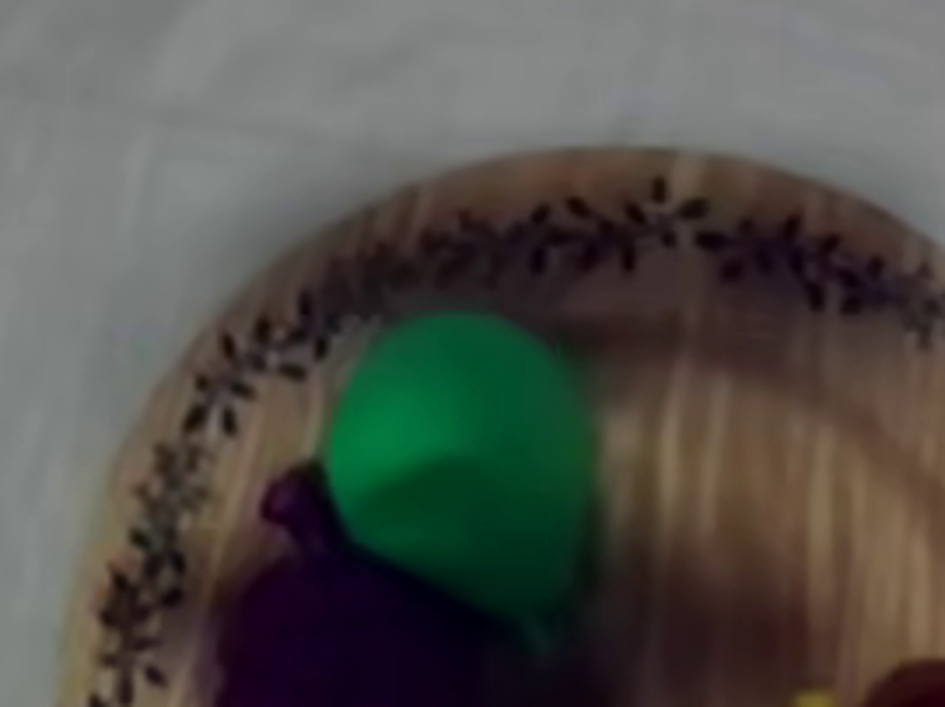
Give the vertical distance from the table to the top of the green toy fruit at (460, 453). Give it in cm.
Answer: Approximately 6.2cm.
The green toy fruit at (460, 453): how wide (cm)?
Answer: Approximately 6.7cm.
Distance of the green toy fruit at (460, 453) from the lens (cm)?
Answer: Approximately 31.3cm.
